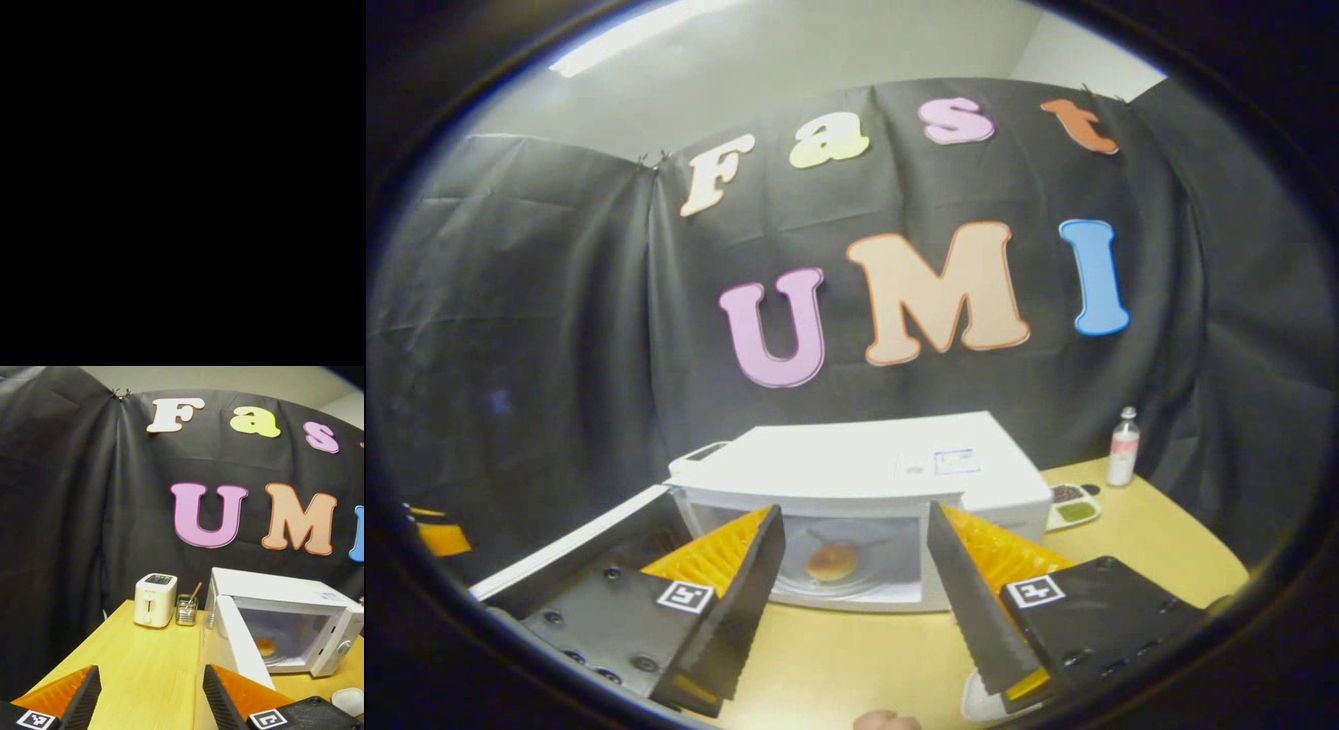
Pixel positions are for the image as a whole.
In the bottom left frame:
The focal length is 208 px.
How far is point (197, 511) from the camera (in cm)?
80.1
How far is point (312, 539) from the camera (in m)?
0.675
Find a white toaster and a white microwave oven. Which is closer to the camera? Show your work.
White toaster: at (155, 599), depth ≈ 64.4 cm
White microwave oven: at (289, 599), depth ≈ 36.2 cm
Comparison: 36.2 < 64.4
Closer to the camera: white microwave oven
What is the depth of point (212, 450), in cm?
70.8
